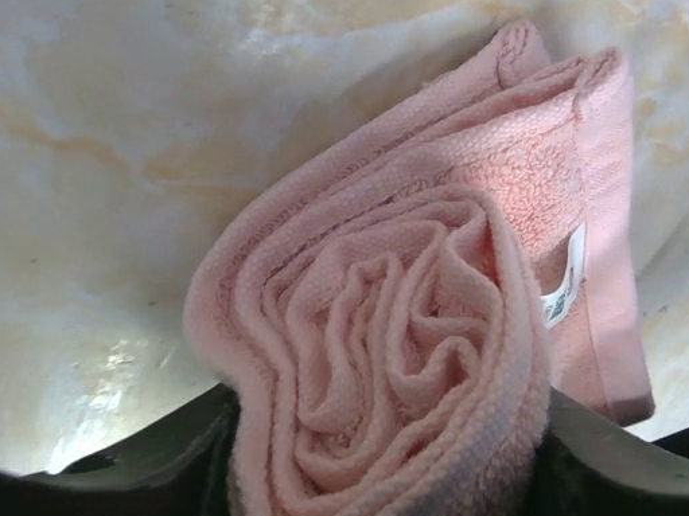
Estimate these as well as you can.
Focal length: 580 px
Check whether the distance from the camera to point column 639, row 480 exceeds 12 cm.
no

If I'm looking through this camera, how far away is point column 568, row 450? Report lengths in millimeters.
77

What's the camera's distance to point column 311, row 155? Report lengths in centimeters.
12.2

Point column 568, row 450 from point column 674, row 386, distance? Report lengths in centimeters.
32.1

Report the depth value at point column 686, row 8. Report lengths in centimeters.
15.1

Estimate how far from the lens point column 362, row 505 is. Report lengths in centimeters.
8.1

